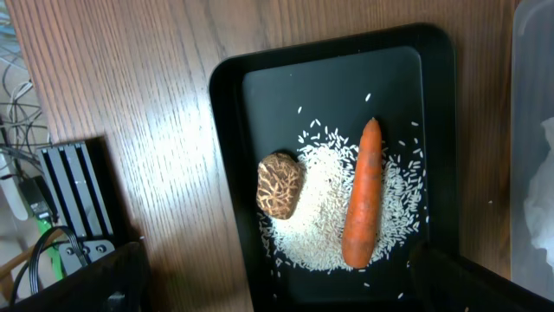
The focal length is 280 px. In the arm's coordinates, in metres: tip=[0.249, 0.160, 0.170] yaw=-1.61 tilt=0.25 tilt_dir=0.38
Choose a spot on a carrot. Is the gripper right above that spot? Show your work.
Carrot: pixel (360, 224)
Going straight down, the gripper lands at: (297, 151)
Error right in the image ≈ 0.058 m
Error up in the image ≈ -0.060 m
Image right, in the arm's axes = (cos(yaw), sin(yaw)) = (cos(-1.61), sin(-1.61)) = (-0.039, -0.999)
Image up, in the arm's axes = (-sin(yaw), cos(yaw)) = (0.999, -0.039)
Move = error right × image right + error up × image up = 0.058 × (-0.039, -0.999) + (-0.060) × (0.999, -0.039) = (-0.062, -0.056) m
New position = tip + move = (0.249, 0.160) + (-0.062, -0.056) = (0.187, 0.104) m
Length of the move = √((-0.062)² + (-0.056)²) = 0.084 m
Lined up (within 0.02 m)? 0.084 ≥ 0.02, so no
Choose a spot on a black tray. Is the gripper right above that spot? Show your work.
Black tray: pixel (393, 63)
Going straight down, the gripper lands at: (297, 151)
Error right in the image ≈ 0.079 m
Error up in the image ≈ 0.079 m
Image right, in the arm's axes = (cos(yaw), sin(yaw)) = (cos(-1.61), sin(-1.61)) = (-0.039, -0.999)
Image up, in the arm's axes = (-sin(yaw), cos(yaw)) = (0.999, -0.039)
Move = error right × image right + error up × image up = 0.079 × (-0.039, -0.999) + 0.079 × (0.999, -0.039) = (0.076, -0.082) m
New position = tip + move = (0.249, 0.160) + (0.076, -0.082) = (0.325, 0.078) m
Length of the move = √(0.076² + (-0.082)²) = 0.112 m
Lined up (within 0.02 m)? 0.112 ≥ 0.02, so no
